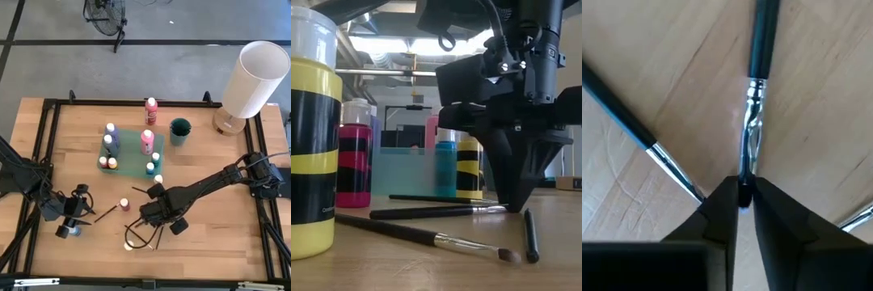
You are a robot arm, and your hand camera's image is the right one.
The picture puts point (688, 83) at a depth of 0.094 meters.
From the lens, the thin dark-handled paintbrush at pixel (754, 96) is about 0.097 meters away.
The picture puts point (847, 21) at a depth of 0.094 meters.
